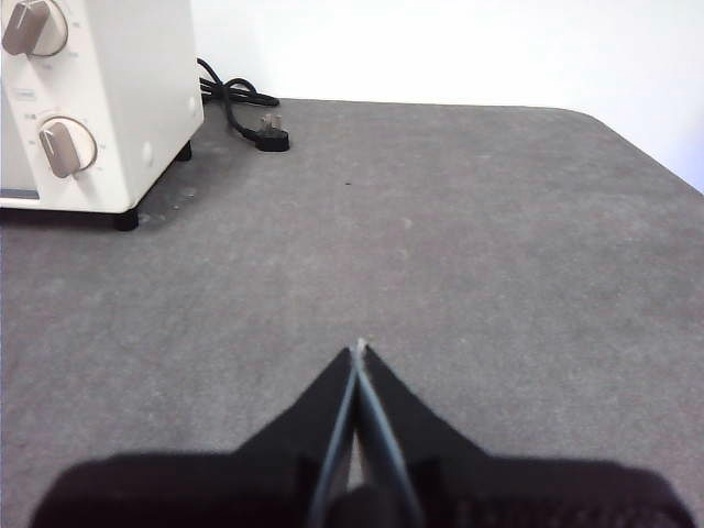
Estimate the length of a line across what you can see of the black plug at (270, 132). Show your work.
Physical size ≈ 3.3 cm
Edges: (257, 132), (287, 132)
Size in pixels = 287 − 257 = 30 px
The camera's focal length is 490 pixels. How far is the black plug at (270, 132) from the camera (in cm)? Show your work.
Distance from the camera = focal length × physical size / size in pixels = 490 × 3.3 / 30 = 53.9 cm
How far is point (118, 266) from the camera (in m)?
0.35
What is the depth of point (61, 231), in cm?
38.4
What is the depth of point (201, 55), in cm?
68.3
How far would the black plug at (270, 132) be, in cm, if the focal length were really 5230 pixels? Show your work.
Distance from the camera = focal length × physical size / size in pixels = 5230 × 3.3 / 30 = 575.3 cm
